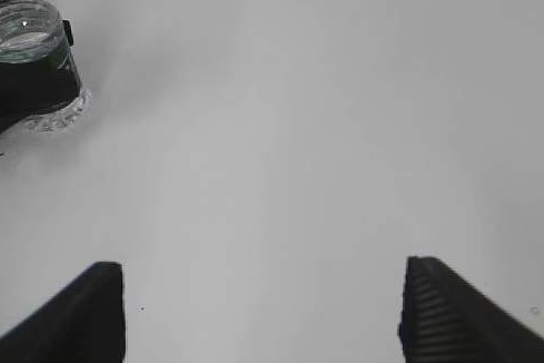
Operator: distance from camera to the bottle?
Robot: Approximately 36.6 cm
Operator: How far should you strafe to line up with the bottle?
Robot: Left 16.2 cm
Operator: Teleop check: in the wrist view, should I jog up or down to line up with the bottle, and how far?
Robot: Up 2.1 cm
